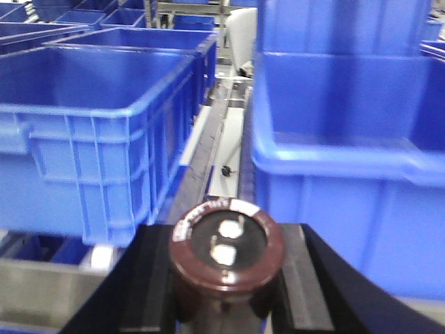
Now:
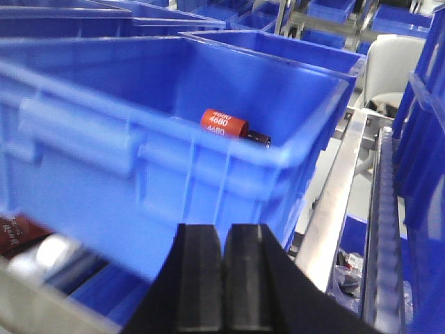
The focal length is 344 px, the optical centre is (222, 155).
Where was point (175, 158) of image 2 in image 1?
[57, 132]
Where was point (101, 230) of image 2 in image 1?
[18, 208]
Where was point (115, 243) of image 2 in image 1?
[33, 214]
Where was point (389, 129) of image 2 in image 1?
[251, 88]
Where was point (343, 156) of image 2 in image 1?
[213, 117]
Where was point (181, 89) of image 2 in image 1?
[60, 93]
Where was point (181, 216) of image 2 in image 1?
[76, 173]
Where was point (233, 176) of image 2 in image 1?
[101, 132]
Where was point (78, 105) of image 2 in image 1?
out of view
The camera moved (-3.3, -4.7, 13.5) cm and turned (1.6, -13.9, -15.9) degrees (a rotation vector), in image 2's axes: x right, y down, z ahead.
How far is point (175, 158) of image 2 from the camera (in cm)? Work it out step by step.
In image 1: (57, 132)
Lens distortion: small
With the camera's turn undone = (57, 132) rotated by (-1.6, 13.9, 15.9) degrees = (160, 113)
Disparity in y = 113 - 158 = -45 px
Pixels from centre = 113 - 155 = -42 px
Depth = (focal length * move down - pixels from centre * move ahead) / disparity = (344 * (-4.7) - (-42) * 13.5) / (-45) = (-1616.8 - (-567)) / (-45) = -1049.8 / (-45) = 23.3 cm
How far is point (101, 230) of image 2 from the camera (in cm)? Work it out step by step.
In image 1: (18, 208)
Lens distortion: small
With the camera's turn undone = (18, 208) rotated by (-1.6, 13.9, 15.9) degrees = (110, 170)
Disparity in y = 170 - 230 = -60 px
Pixels from centre = 170 - 155 = 15 px
Depth = (focal length * move down - pixels from centre * move ahead) / disparity = (344 * (-4.7) - 15 * 13.5) / (-60) = (-1616.8 - 202.5) / (-60) = -1819.3 / (-60) = 30.3 cm
